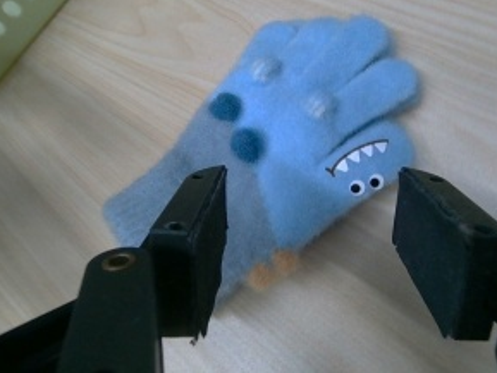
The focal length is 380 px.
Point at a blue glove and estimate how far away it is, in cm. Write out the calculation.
Pixel: (298, 133)
Endpoints: (210, 97), (343, 215)
Size in pixels = √((343 − 210)² + (215 − 97)²) = 178 px
Actual size ≈ 6.9 cm
Distance = focal length × actual size / size in pixels = 380 × 6.9 / 178 = 14.7 cm
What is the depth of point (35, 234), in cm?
19.1
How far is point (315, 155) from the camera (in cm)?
13.7
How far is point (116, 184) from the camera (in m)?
0.186
